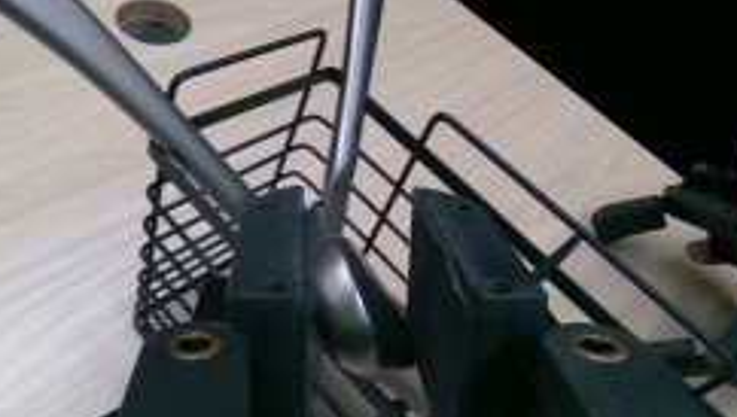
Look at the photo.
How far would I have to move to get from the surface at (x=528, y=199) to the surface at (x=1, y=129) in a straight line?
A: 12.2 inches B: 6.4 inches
A
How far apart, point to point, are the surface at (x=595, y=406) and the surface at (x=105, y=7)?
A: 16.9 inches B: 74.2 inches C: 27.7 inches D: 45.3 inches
A
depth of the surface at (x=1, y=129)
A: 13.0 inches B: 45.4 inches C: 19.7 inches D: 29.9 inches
A
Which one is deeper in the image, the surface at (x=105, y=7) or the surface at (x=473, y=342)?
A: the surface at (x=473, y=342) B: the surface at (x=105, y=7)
B
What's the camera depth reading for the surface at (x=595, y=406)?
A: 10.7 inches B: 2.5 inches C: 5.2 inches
B
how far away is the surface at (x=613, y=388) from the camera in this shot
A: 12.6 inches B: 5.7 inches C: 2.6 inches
C
